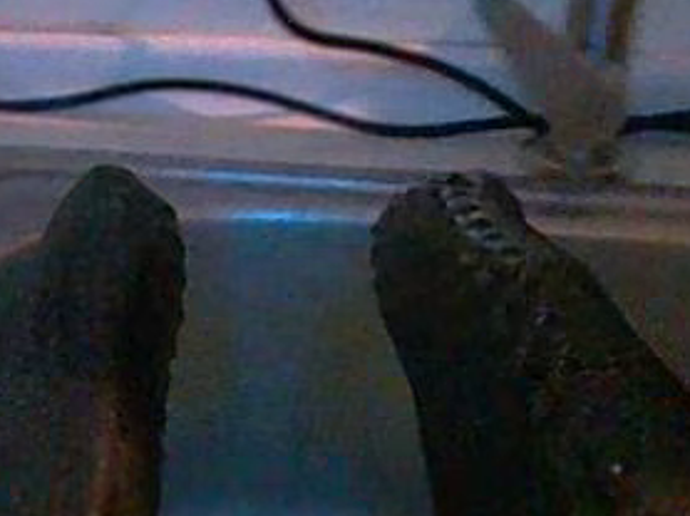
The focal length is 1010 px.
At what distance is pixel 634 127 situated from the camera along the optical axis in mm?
459

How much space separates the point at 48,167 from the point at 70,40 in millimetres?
88

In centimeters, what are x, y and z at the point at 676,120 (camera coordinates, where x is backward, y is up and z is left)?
(-46.0, 6.2, -14.4)

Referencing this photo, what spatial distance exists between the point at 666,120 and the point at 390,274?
1.269 feet

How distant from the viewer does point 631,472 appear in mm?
65

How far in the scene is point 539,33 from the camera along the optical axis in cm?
36.9

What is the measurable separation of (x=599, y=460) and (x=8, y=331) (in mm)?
40

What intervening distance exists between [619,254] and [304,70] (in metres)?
0.161

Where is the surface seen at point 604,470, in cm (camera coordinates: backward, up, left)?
(-6.6, -1.3, -1.6)

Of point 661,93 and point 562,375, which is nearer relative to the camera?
point 562,375

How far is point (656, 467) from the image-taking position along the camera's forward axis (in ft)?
0.214

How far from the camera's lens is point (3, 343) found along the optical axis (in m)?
0.068

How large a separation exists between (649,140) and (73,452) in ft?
1.398

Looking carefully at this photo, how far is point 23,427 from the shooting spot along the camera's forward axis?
0.061 meters

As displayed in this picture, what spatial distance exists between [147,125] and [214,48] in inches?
1.92

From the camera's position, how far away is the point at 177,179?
40.9 cm

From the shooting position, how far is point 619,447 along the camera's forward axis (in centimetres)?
6.6

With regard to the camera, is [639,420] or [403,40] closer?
[639,420]

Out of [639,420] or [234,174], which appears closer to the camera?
[639,420]

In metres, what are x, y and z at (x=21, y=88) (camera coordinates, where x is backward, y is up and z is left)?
(-0.472, 0.083, 0.158)

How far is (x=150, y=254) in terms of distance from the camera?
87mm
